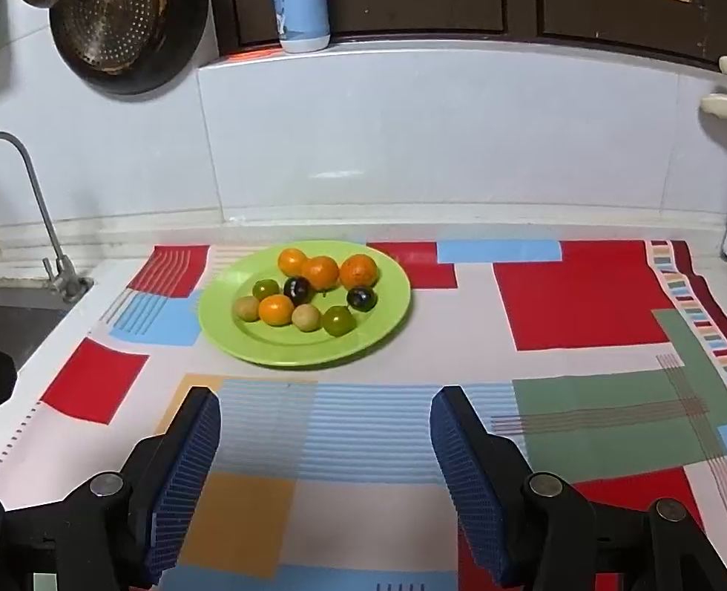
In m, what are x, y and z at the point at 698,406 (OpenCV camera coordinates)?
(0.301, 0.102, 0.320)

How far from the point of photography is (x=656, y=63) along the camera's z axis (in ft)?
1.387

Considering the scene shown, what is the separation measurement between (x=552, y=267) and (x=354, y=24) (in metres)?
0.372

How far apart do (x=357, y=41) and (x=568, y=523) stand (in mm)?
540

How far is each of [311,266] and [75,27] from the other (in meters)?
0.405

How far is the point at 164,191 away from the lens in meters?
0.554

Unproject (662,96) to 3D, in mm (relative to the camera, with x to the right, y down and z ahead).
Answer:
(367, -231, 427)

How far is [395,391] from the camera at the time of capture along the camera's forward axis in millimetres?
374

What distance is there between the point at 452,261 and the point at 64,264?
50.6 cm

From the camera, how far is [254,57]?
0.463 m

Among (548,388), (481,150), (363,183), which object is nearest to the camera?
(548,388)

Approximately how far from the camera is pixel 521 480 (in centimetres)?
8.2

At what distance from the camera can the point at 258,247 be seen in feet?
1.829

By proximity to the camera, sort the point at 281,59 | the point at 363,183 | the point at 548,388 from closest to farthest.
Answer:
the point at 548,388 → the point at 281,59 → the point at 363,183

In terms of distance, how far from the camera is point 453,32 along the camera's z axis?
477 millimetres

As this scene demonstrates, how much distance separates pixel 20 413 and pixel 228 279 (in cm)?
27.4

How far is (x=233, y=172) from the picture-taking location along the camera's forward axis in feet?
1.751

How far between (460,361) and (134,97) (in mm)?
484

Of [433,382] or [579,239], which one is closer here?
[433,382]

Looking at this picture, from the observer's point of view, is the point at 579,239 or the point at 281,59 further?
the point at 579,239

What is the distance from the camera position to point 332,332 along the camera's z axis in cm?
42.2

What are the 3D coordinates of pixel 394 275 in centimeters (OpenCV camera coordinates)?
(3.3, -2.1, 48.6)

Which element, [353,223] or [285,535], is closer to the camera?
[285,535]
